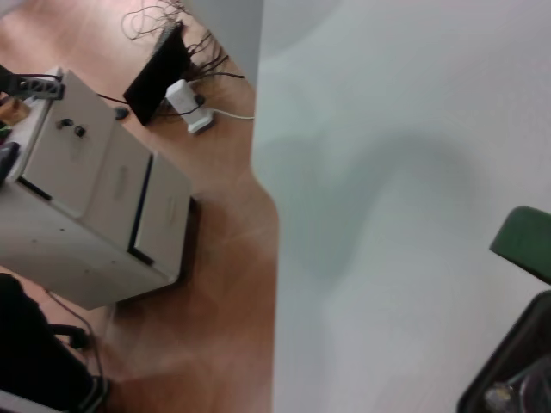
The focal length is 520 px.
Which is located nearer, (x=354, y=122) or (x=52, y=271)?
(x=354, y=122)

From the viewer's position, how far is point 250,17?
2.385 ft

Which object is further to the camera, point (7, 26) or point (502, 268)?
point (7, 26)

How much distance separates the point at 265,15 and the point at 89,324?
1.42 meters

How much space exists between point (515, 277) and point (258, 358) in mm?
1113

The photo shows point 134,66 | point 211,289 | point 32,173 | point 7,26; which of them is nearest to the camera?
point 32,173

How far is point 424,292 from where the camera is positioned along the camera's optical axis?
233mm

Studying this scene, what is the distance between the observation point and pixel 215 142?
1.82 m

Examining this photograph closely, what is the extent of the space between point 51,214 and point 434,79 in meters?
1.05

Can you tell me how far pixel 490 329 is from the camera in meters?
0.21

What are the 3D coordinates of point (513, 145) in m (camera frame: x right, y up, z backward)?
(0.110, 0.029, -0.250)

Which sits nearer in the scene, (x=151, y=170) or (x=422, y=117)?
(x=422, y=117)

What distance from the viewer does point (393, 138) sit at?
0.949ft

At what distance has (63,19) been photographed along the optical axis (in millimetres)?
3133

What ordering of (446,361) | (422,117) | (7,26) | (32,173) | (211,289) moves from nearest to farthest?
(446,361) < (422,117) < (32,173) < (211,289) < (7,26)

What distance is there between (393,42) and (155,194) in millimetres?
1259

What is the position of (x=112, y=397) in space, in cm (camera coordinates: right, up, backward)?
(-45.6, -51.2, -142.0)

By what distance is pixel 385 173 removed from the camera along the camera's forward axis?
0.28 m

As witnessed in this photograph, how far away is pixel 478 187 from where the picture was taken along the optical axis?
0.25m

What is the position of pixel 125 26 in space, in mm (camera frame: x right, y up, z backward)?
(-785, 914, -2644)

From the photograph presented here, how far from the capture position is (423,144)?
0.909 ft

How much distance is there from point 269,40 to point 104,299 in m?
1.26

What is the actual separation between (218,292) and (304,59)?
1.15 metres
